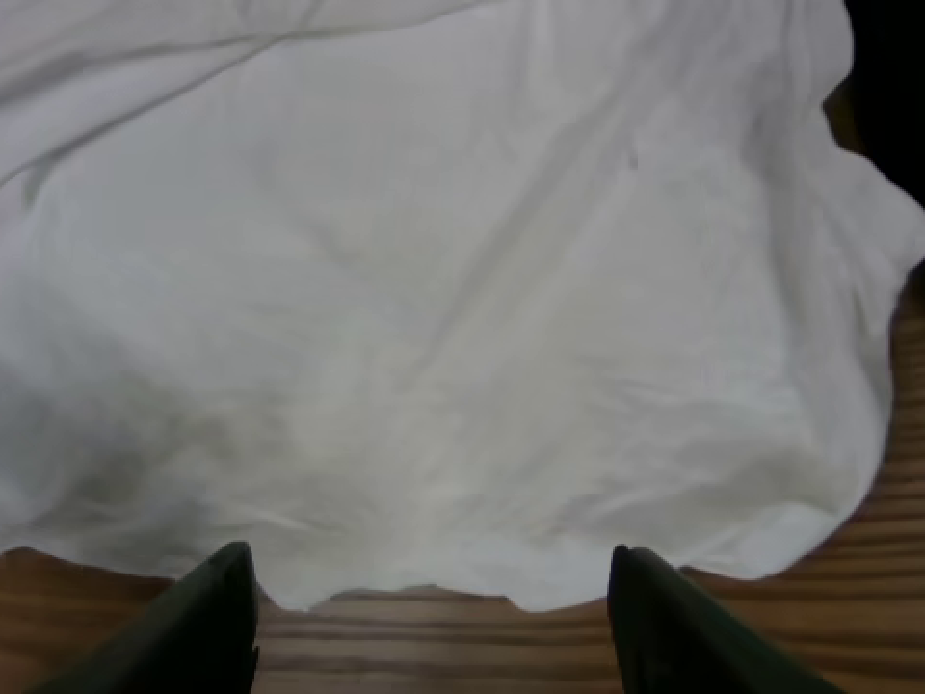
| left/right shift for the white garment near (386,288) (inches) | 1.1 left |
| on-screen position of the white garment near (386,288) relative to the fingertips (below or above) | above |
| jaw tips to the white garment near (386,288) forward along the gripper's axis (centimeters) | 19.9 |
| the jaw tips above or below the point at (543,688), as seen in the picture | above |
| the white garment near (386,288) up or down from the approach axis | down |
